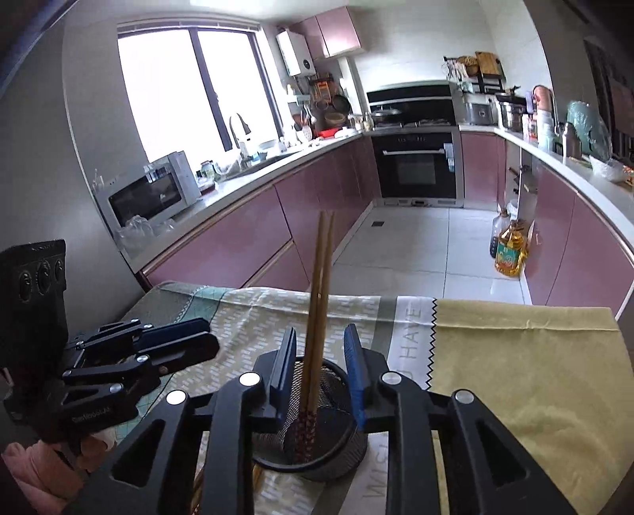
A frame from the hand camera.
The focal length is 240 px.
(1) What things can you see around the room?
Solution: I can see a microwave, an oven, a window, pink cabinets, bottles on the floor, a cloth-covered table and chopsticks in a black mesh holder.
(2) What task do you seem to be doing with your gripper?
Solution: Handling chopsticks at a mesh holder
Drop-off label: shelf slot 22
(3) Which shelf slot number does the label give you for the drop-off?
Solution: The label gives shelf slot 22.
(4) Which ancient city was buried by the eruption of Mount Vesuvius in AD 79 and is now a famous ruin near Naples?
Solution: Pompeii was buried by the eruption of Mount Vesuvius in AD 79.
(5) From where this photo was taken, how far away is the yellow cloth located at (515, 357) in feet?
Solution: 0.6
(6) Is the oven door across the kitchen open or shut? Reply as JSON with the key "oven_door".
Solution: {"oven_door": "shut"}
